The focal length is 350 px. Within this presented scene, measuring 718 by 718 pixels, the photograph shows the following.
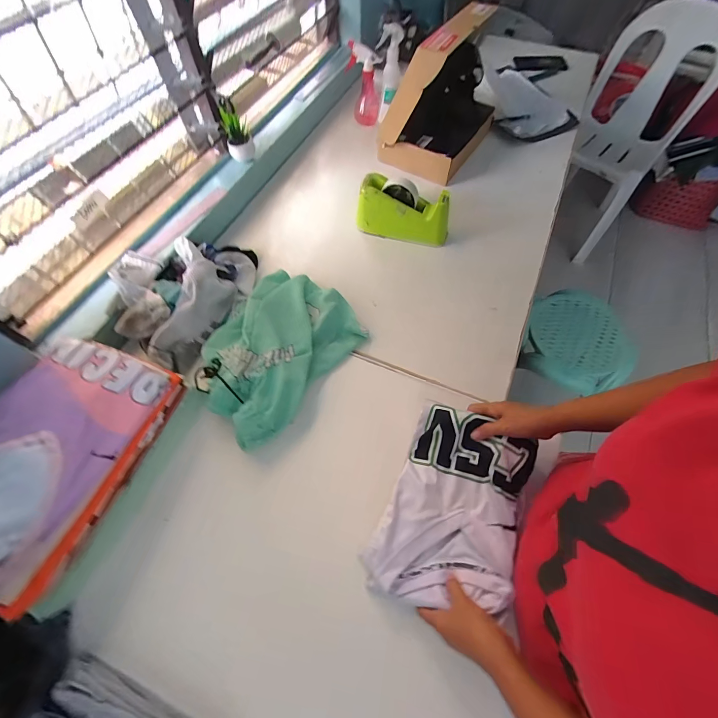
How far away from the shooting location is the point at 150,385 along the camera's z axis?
522 mm

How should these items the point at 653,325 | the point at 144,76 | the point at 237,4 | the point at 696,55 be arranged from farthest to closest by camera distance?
the point at 653,325 > the point at 696,55 > the point at 237,4 > the point at 144,76

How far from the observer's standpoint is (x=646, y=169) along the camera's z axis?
4.381 feet

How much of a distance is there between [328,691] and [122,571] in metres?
0.39

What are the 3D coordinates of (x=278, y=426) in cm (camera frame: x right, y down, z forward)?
(-13.0, 10.9, 57.2)

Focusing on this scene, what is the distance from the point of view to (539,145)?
94.1 centimetres

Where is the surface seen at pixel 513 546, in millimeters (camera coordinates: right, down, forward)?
(210, 255, 480)

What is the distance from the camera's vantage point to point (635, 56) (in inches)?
59.57

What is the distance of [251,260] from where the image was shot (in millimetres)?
750

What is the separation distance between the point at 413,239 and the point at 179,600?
2.642 ft

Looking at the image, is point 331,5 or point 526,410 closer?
point 526,410

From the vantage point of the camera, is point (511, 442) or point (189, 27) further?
point (189, 27)

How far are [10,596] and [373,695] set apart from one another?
55.4 cm

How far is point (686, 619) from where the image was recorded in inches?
7.80

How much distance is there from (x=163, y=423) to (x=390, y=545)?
388 mm

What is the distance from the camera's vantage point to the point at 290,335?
637 mm

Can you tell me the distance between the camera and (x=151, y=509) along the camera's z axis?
0.60 meters

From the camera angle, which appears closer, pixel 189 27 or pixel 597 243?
pixel 189 27

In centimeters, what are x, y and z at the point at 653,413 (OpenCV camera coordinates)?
(21.8, 4.0, 26.2)

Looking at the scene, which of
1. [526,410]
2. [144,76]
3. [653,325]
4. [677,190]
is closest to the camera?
[526,410]

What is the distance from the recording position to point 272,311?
63.5 centimetres

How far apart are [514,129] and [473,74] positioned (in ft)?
0.61

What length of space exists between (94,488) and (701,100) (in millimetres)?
1966
